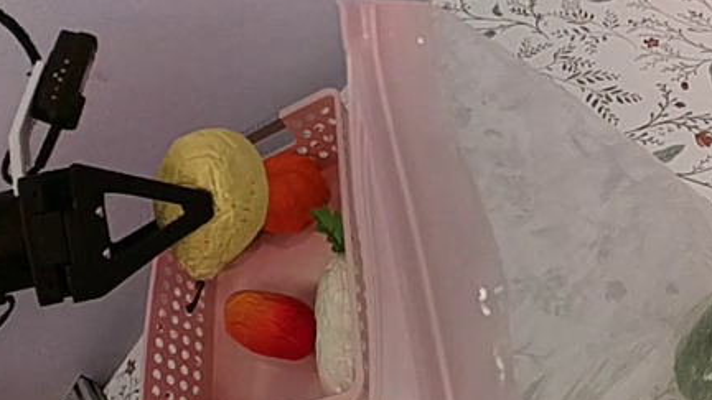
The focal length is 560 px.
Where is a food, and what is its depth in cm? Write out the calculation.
Pixel: (272, 325)
Opposite edges: (265, 354), (275, 293)
Size in the image = √((275 − 265)² + (354 − 293)²) = 62 px
Physical size ≈ 5.1 cm
Distance from the camera = focal length × physical size ÷ size in the image = 560 × 5.1 ÷ 62 = 46.1 cm
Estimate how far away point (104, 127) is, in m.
0.495
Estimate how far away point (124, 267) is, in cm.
25.4
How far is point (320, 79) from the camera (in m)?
0.663
